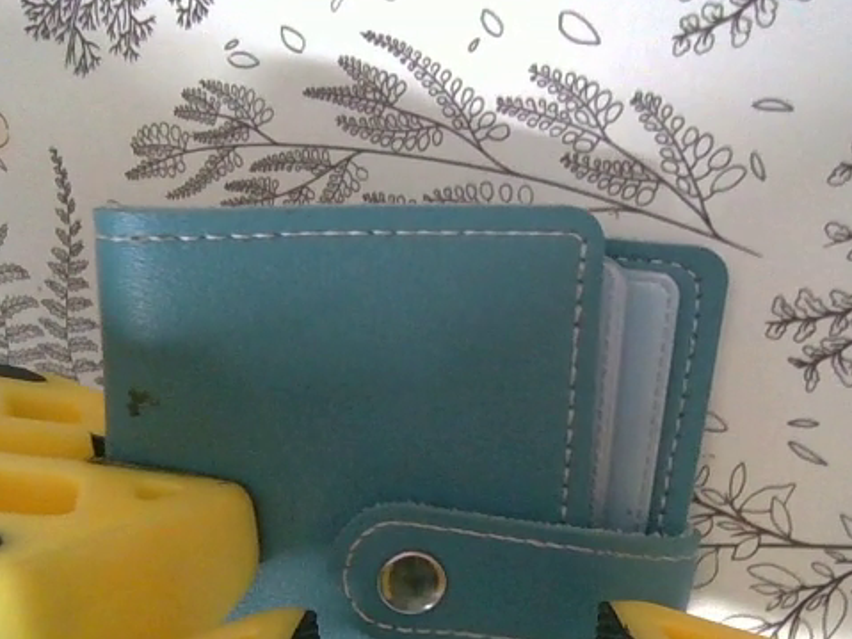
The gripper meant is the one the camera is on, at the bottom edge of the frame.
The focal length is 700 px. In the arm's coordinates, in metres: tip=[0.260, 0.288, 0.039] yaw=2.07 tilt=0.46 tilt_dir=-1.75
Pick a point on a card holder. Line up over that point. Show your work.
Card holder: pixel (338, 355)
Spot straight below the gripper: (476, 611)
Offset right in the picture ≈ -0.017 m
Offset up in the picture ≈ 0.037 m
Picture right, in the arm's axes = (cos(yaw), sin(yaw)) = (cos(2.07), sin(2.07)) = (-0.479, 0.878)
Picture up, in the arm's axes = (-sin(yaw), cos(yaw)) = (-0.878, -0.479)
Move = offset right · picture right + offset up · picture up = -0.017 · (-0.479, 0.878) + 0.037 · (-0.878, -0.479) = (-0.024, -0.033) m
Target = tip + move = (0.260, 0.288) + (-0.024, -0.033) = (0.236, 0.255) m
Distance to move = √((-0.024)² + (-0.033)²) = 0.041 m
Already lined up (within 0.02 m)? 0.041 ≥ 0.02, so no
